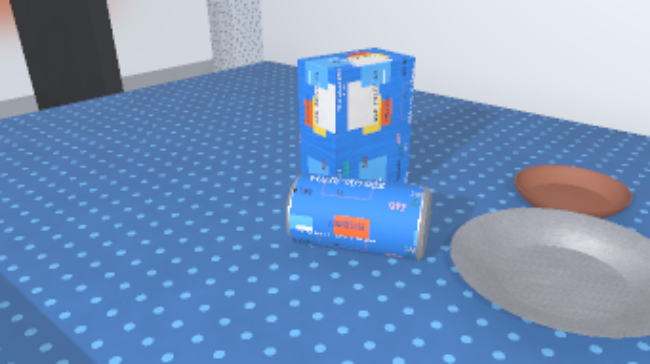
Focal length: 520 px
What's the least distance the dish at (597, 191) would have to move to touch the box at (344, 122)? approx. 0.12 m
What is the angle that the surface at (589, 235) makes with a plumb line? approx. 64 deg
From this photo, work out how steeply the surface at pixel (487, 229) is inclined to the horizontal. approx. 27 deg
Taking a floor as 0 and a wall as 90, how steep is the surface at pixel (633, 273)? approx. 22 deg
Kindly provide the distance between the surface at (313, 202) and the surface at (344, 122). approx. 0.09 m
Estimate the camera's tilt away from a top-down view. approx. 65 deg
